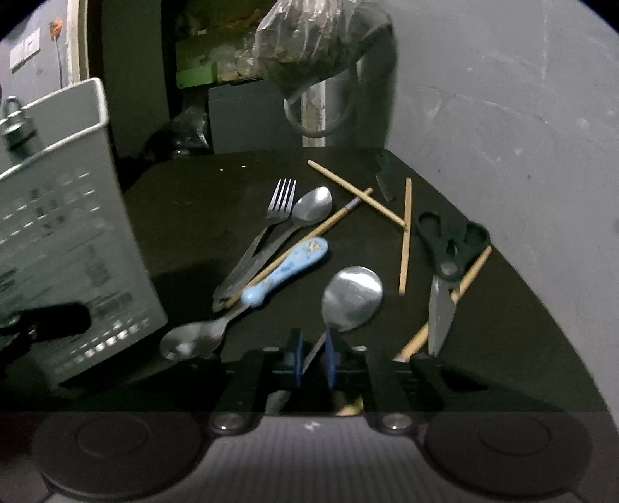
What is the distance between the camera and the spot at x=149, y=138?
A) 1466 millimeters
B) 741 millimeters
A) 1466 millimeters
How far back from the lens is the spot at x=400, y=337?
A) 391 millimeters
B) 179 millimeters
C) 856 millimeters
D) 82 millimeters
B) 179 millimeters
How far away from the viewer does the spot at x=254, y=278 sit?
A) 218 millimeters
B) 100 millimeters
A) 218 millimeters
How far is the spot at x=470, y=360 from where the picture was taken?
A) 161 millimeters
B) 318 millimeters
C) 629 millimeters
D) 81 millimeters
A) 161 millimeters
